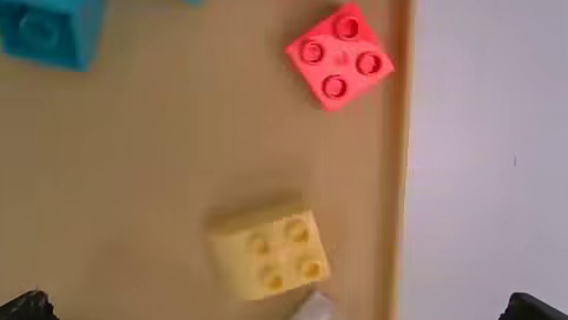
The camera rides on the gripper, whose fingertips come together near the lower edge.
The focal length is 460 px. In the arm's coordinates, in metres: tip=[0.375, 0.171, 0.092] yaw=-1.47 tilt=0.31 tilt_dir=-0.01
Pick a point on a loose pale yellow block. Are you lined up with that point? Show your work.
Loose pale yellow block: at (271, 250)
Going straight down, the gripper lands at: (266, 190)
Offset right in the image: about 0.002 m
Offset up in the image: about -0.021 m
Image right, in the arm's axes = (cos(yaw), sin(yaw)) = (cos(-1.47), sin(-1.47)) = (0.101, -0.995)
Image up, in the arm's axes = (-sin(yaw), cos(yaw)) = (0.995, 0.101)
Move = offset right * image right + offset up * image up = 0.002 * (0.101, -0.995) + (-0.021) * (0.995, 0.101) = (-0.021, -0.004) m
Goal = tip + move = (0.375, 0.171) + (-0.021, -0.004) = (0.354, 0.167) m
Distance to move = sqrt((-0.021)^2 + (-0.004)^2) = 0.021 m
Lined up (within 0.02 m)? 0.021 >= 0.02, so no
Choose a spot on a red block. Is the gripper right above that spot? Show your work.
Red block: at (342, 56)
Going straight down, the gripper lands at: (266, 190)
Offset right in the image: about 0.030 m
Offset up in the image: about 0.058 m
Image right, in the arm's axes = (cos(yaw), sin(yaw)) = (cos(-1.47), sin(-1.47)) = (0.101, -0.995)
Image up, in the arm's axes = (-sin(yaw), cos(yaw)) = (0.995, 0.101)
Move = offset right * image right + offset up * image up = 0.030 * (0.101, -0.995) + 0.058 * (0.995, 0.101) = (0.061, -0.024) m
Goal = tip + move = (0.375, 0.171) + (0.061, -0.024) = (0.436, 0.147) m
Distance to move = sqrt(0.061^2 + (-0.024)^2) = 0.066 m
Lined up (within 0.02 m)? 0.066 >= 0.02, so no
